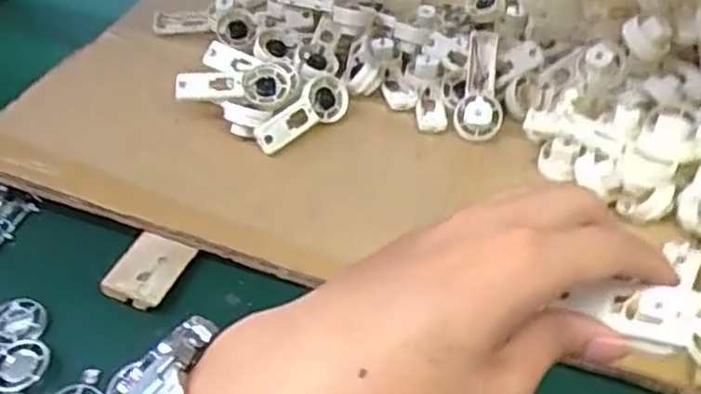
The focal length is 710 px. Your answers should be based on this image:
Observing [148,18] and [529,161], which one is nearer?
[529,161]

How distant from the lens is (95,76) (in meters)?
0.648

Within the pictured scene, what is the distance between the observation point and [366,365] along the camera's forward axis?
0.234 m

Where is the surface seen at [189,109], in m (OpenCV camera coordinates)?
(-0.137, -0.075, 0.608)

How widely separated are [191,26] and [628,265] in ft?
1.854

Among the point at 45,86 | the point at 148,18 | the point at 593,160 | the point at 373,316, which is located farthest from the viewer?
the point at 148,18

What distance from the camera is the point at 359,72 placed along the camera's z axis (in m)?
0.631

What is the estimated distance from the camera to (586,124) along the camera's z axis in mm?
547

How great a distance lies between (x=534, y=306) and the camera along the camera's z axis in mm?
247

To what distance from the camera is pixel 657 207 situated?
511mm

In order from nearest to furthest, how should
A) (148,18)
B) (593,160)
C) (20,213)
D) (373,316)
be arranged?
(373,316) → (593,160) → (20,213) → (148,18)

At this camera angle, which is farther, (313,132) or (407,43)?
(407,43)

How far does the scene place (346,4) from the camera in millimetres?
696

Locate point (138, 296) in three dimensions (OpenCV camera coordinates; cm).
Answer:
(-14.8, 7.0, 50.0)

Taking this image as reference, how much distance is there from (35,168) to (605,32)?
498 millimetres

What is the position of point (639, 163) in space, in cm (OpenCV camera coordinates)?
(20.7, -2.4, 51.2)

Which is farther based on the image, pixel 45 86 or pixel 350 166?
pixel 45 86

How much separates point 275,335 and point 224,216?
29.1cm

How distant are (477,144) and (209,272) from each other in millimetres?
248

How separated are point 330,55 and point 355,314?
447 millimetres

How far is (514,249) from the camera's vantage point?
240mm

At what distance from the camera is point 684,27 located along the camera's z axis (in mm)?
585

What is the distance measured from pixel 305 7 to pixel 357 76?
0.362 ft
